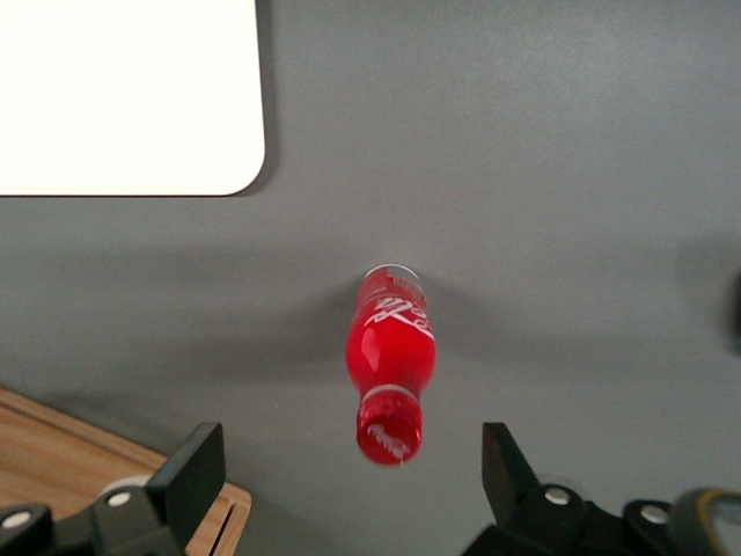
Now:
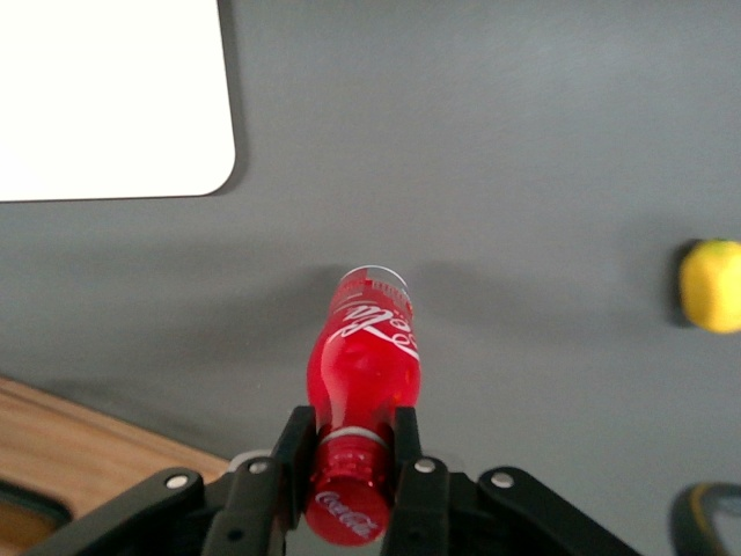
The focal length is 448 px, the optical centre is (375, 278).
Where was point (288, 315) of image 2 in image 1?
[313, 330]
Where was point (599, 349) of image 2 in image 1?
[649, 376]
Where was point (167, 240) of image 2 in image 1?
[185, 243]
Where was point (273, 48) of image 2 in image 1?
[312, 37]
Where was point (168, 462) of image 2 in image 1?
hidden
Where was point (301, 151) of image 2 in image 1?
[337, 150]
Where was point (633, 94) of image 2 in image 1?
[704, 99]
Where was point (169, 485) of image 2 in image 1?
on the gripper
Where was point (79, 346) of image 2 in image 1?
[83, 356]
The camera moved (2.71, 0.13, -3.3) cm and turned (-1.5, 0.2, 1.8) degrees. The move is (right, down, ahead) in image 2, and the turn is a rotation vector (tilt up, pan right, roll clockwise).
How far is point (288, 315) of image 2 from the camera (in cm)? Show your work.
Match in image 1: (313, 330)
Lens distortion: small
With the camera's turn undone = (313, 330) rotated by (1.5, -0.2, -1.8) degrees = (313, 320)
Shift in x = 313 − 288 = 25 px
Pixels from centre = 313 − 375 = -62 px
Depth = (focal length × move right − pixels from centre × move ahead) ÷ shift = (448 × 2.71 − (-62) × (-3.3)) ÷ 25 = (1214.08 − 204.6) ÷ 25 = 1009.48 ÷ 25 = 40.4 cm
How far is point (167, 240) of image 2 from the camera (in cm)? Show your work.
Match in image 1: (185, 243)
Lens distortion: small
With the camera's turn undone = (185, 243) rotated by (1.5, -0.2, -1.8) degrees = (182, 237)
Shift in x = 182 − 167 = 15 px
Pixels from centre = 182 − 375 = -193 px
Depth = (focal length × move right − pixels from centre × move ahead) ÷ shift = (448 × 2.71 − (-193) × (-3.3)) ÷ 15 = (1214.08 − 636.9) ÷ 15 = 577.18 ÷ 15 = 38.5 cm
